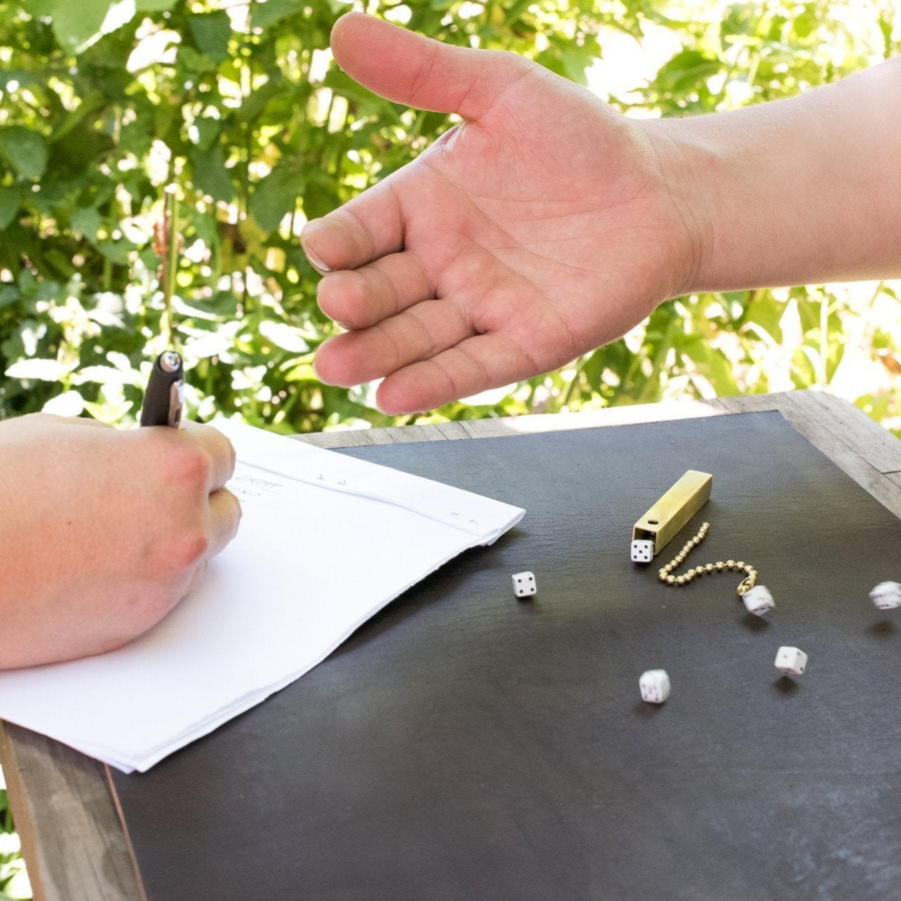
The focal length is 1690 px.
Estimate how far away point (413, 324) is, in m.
0.638
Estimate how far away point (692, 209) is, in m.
0.697
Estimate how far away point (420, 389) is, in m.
0.621
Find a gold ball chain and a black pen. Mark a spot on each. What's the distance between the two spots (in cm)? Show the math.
Gold ball chain: pixel (706, 568), depth ≈ 58.0 cm
Black pen: pixel (165, 392), depth ≈ 53.4 cm
Gap in the image plane ≈ 18.7 cm
Depth gap = 58.0 − 53.4 = 4.6 cm
Distance = √(gap in the image plane² + depth gap²) = √(18.7² + 4.6²) = 19.3 cm
